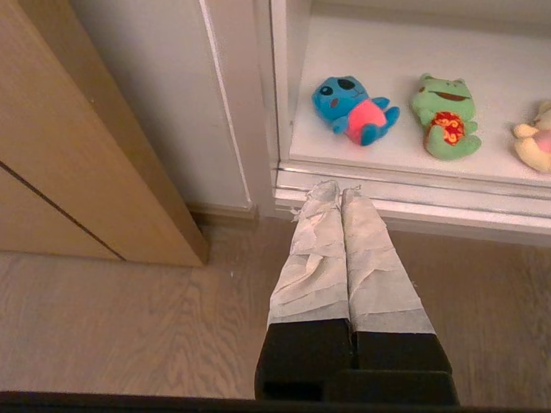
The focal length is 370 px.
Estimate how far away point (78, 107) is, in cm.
31.1
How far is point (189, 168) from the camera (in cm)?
62.3
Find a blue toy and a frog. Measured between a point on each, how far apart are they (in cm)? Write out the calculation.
Blue toy: at (355, 116), depth ≈ 74.4 cm
Frog: at (442, 102), depth ≈ 75.8 cm
Difference in the image plane ≈ 18.3 cm
Depth difference = 75.8 − 74.4 = 1.4 cm
Straight-line distance = √(difference in the image plane² + depth difference²) = √(18.3² + 1.4²) = 18.4 cm
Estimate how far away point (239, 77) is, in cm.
43.6
